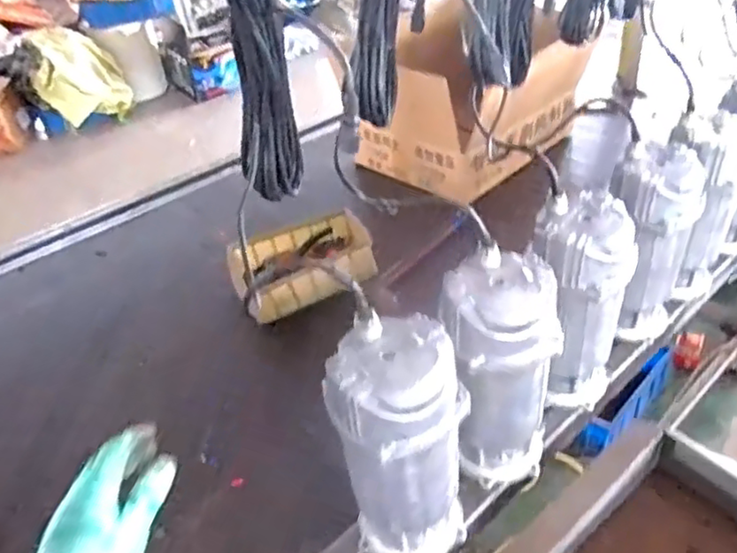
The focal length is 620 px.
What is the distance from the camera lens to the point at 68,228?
4.726 ft

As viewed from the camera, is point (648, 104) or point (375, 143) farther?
point (648, 104)

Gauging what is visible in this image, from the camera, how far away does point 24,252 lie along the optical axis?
1395mm

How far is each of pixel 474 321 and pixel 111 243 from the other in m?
1.03

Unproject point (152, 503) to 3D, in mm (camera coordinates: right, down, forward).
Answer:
(-173, 183, 530)

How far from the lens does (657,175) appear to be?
80.5cm

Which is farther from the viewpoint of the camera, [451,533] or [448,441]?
[451,533]

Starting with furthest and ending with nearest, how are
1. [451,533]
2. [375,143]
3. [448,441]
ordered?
[375,143] > [451,533] > [448,441]

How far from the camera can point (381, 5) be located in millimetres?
821

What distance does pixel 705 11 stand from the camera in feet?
5.05

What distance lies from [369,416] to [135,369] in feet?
2.19

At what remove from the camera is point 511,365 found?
67.2 centimetres

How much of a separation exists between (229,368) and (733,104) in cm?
98.1

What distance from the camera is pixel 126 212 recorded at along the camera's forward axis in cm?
147.8

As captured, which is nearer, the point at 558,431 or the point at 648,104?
the point at 558,431

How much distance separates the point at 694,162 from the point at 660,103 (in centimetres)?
95.4

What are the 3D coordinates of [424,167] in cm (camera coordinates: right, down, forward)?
(12.7, -24.1, 137.5)

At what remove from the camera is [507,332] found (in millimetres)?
653

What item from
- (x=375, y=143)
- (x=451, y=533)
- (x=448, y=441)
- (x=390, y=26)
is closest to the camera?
(x=448, y=441)

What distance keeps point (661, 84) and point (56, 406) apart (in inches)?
65.67

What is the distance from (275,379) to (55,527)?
0.62m

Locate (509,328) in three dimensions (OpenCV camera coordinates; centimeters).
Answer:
(15.1, 5.6, 65.2)

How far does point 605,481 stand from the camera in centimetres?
80.3
